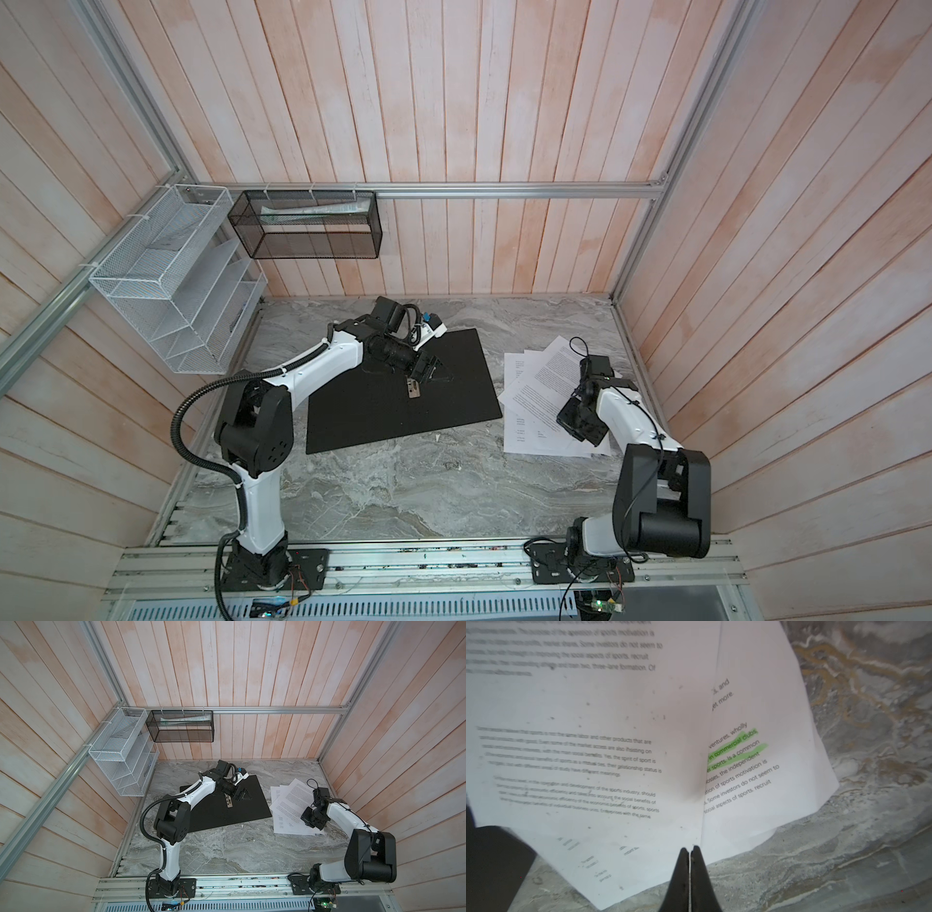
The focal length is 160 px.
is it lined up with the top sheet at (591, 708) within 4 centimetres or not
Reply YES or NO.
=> NO
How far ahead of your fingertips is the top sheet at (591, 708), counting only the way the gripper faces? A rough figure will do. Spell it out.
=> six centimetres
